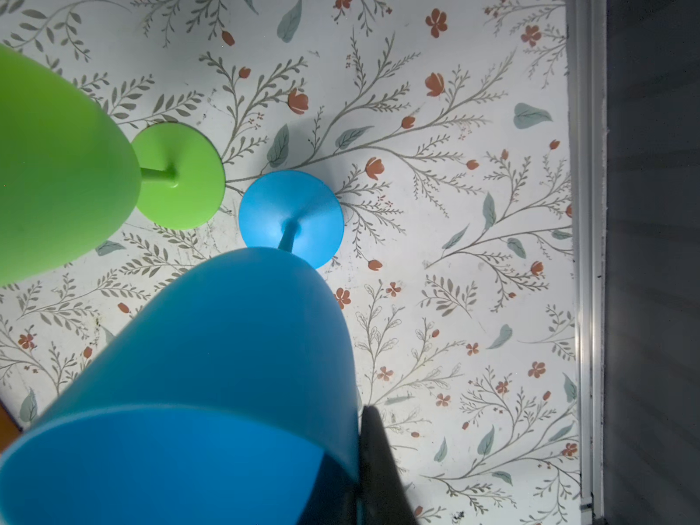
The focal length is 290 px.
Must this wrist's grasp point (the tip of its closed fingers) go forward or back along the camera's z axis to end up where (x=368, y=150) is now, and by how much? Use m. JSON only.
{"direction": "forward", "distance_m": 0.136}

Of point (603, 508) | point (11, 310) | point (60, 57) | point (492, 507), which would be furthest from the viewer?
point (603, 508)

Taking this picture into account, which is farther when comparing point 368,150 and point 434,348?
point 434,348

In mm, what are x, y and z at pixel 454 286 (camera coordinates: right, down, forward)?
(92, 19, 257)

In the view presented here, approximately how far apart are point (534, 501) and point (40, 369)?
0.48 m

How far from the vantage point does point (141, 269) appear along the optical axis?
246mm

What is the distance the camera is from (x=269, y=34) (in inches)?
8.39

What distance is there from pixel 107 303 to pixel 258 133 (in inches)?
7.16

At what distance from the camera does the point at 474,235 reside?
24.8 cm

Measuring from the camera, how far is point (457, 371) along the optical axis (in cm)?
27.4

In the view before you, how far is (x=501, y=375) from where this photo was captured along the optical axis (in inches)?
10.89

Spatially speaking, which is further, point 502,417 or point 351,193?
point 502,417

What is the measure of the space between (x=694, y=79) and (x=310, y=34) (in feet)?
0.93

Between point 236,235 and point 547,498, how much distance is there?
398mm

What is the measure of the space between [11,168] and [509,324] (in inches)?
12.19

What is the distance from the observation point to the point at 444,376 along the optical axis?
10.83 inches

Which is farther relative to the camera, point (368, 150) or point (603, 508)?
point (603, 508)

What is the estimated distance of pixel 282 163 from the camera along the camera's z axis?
23.2 cm

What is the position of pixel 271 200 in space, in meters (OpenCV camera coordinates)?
(-0.058, -0.043, 0.220)

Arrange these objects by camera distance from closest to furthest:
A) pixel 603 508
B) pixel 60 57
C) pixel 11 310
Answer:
pixel 60 57 → pixel 11 310 → pixel 603 508

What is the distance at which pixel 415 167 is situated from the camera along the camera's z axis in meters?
0.23

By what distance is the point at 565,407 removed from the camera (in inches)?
11.25

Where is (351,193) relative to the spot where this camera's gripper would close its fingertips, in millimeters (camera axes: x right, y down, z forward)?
(-1, -101, 143)

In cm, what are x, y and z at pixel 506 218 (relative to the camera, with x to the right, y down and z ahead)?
(13.3, -3.5, 24.6)

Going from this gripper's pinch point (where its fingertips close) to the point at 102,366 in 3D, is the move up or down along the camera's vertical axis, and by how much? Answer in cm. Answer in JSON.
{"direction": "up", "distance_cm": 2.8}

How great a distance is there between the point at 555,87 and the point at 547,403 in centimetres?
26.7

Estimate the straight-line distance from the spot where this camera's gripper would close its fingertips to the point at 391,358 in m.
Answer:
0.18
